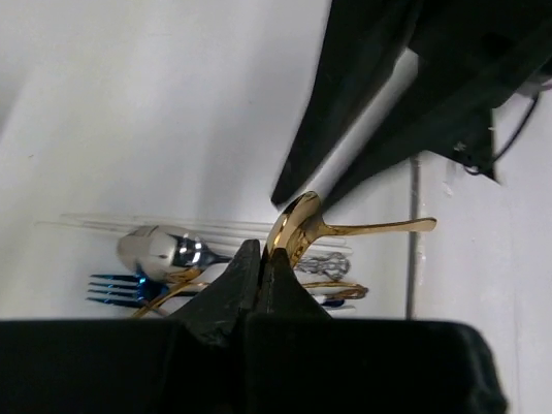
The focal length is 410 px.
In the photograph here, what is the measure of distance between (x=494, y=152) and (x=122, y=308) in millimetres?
478

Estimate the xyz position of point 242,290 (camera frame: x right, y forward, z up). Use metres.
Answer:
(-0.008, 0.098, -0.020)

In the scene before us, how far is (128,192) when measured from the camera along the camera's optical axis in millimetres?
318

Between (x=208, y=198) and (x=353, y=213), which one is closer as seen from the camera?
(x=208, y=198)

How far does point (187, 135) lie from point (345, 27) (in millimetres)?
259

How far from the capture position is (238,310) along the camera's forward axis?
0.087m

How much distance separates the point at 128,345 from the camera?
0.033 meters

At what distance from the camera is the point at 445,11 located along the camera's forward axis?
0.116 m

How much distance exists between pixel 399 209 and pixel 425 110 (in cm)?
33.7

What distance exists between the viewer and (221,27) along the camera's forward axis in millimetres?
398

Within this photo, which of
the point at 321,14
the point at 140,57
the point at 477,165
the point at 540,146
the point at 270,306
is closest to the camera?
the point at 270,306

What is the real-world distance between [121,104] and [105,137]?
33 millimetres

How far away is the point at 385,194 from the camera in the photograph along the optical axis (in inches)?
16.71

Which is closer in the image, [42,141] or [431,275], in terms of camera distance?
[42,141]

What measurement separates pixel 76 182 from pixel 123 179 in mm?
33

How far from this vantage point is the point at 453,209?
45.6cm

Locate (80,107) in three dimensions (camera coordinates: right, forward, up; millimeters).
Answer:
(-154, 321, 78)

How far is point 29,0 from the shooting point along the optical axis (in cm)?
32.7

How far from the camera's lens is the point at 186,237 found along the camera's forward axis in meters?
0.323

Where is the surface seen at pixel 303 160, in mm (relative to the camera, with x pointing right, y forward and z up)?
(9, 135, 15)

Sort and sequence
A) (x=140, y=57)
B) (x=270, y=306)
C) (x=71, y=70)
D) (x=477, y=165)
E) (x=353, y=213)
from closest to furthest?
(x=270, y=306) < (x=71, y=70) < (x=140, y=57) < (x=353, y=213) < (x=477, y=165)

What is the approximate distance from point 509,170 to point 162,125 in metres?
0.437
